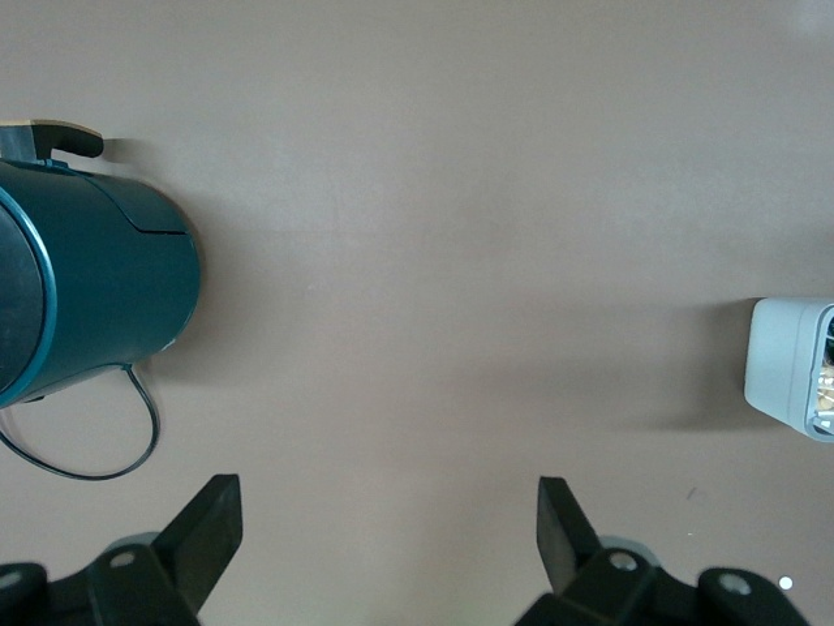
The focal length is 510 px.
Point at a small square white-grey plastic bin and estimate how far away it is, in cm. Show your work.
Position in the image: (789, 326)
Edge pixels: (789, 298), (789, 424)
Size in the image = 424 - 298 = 126 px
Physical size ~ 14.4 cm
Depth = focal length * physical size / size in the image = 510 * 14.4 / 126 = 58.3 cm
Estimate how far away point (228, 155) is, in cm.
61.6
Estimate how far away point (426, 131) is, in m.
0.609
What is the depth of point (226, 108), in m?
0.608
